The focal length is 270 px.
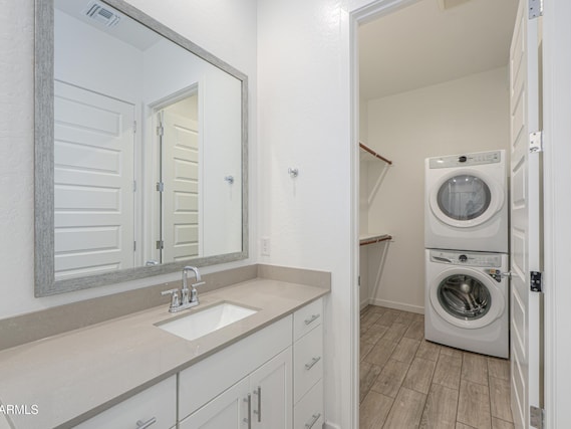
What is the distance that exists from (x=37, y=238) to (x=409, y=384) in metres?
2.38

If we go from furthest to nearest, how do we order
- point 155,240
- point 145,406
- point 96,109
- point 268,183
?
point 268,183 → point 155,240 → point 96,109 → point 145,406

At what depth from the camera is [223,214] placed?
1675 mm

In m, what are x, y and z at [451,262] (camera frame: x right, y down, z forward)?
(1.55, 0.45, 2.49)

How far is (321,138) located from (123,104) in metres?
1.01

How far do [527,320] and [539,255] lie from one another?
29cm

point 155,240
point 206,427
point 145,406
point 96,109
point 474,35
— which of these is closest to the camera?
point 145,406

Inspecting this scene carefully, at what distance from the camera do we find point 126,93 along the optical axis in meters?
1.24

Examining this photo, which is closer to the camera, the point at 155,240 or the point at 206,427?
the point at 206,427

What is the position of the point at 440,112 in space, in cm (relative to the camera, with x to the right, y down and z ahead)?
(186, -123, 321)

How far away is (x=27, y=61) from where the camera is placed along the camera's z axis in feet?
3.09

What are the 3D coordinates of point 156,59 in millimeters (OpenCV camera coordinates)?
(-638, -763, 1331)

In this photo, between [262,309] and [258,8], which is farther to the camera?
[258,8]

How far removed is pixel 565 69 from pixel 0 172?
1.97 meters

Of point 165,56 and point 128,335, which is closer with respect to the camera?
point 128,335

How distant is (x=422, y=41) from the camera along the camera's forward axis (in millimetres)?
2448

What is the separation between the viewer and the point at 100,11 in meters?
1.13

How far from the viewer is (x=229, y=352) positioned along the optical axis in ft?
3.12

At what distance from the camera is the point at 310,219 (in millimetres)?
1622

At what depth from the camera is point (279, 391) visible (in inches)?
45.8

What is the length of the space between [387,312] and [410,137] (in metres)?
2.25

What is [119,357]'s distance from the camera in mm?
836

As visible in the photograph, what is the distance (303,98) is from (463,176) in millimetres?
1824
